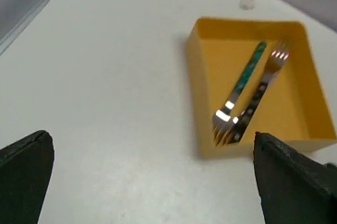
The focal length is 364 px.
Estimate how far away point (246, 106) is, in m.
0.55
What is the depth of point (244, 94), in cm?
55.8
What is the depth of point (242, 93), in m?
0.56
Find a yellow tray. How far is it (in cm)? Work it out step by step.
Position in the image: (200, 72)
Endpoints: (191, 93), (318, 76)
Apparent span = √((318 − 191)² + (93 − 76)²) = 128 px
Physical span ≈ 19.3 cm
Distance = focal length × physical span / apparent span = 364 × 19.3 / 128 = 54.9 cm
